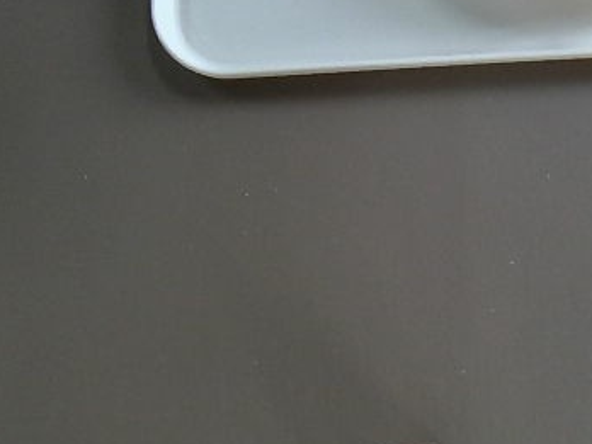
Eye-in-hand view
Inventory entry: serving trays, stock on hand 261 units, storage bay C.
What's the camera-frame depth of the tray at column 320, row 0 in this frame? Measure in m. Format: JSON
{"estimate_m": 0.380}

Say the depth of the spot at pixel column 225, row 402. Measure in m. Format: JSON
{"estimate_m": 0.362}

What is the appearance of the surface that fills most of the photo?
A plain, dark grey-brown surface with small specks.

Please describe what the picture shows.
The picture shows part of a white, tray-like object with a rounded corner at the top, resting on a plain, dark grey-brown surface with a few small pale specks.

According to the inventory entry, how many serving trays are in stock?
261 units.

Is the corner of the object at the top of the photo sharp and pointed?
No, the corner is rounded.

